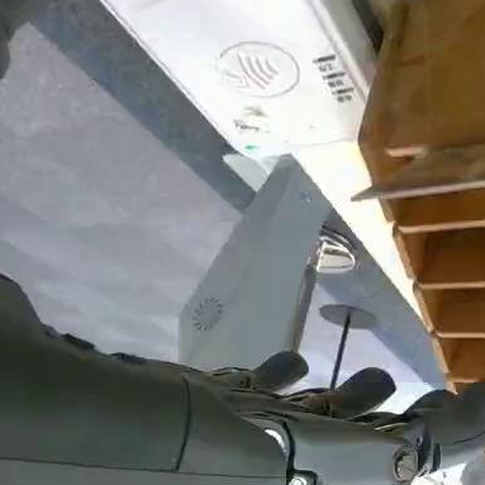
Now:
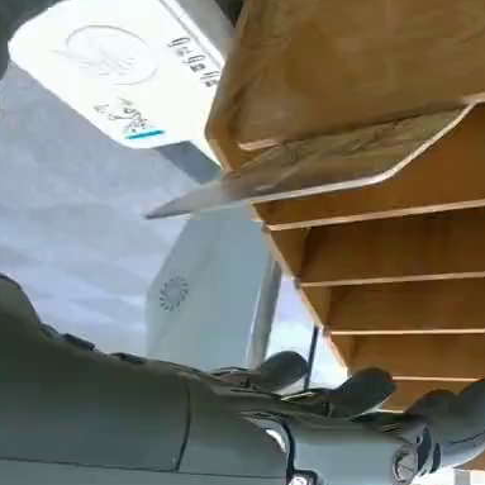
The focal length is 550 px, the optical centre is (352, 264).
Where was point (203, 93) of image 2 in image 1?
[334, 107]
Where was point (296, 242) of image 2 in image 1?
[419, 246]
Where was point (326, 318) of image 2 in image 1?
[435, 320]
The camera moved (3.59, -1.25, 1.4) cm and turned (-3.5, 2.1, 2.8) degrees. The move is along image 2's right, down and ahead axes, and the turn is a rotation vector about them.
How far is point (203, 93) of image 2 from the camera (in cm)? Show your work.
Same point in image 1: (334, 107)
Lens distortion: small
Corrected for the turn = (334, 107) rotated by (3.5, -2.1, -2.8) degrees = (305, 71)
Parallax in x = 305 - 203 = 102 px
Pixels from centre = 305 - 352 = -47 px
Depth = (focal length * move right - pixels from centre * move ahead) / parallax = (550 * 3.59 - (-47) * 1.4) / 102 = (1974.5 - (-65.8)) / 102 = 2040.3 / 102 = 20.0 cm
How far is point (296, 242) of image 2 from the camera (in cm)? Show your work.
Same point in image 1: (419, 246)
Lens distortion: small
Corrected for the turn = (419, 246) rotated by (3.5, -2.1, -2.8) degrees = (397, 210)
Parallax in x = 397 - 296 = 101 px
Pixels from centre = 397 - 352 = 45 px
Depth = (focal length * move right - pixels from centre * move ahead) / parallax = (550 * 3.59 - 45 * 1.4) / 101 = (1974.5 - 63) / 101 = 1911.5 / 101 = 18.9 cm
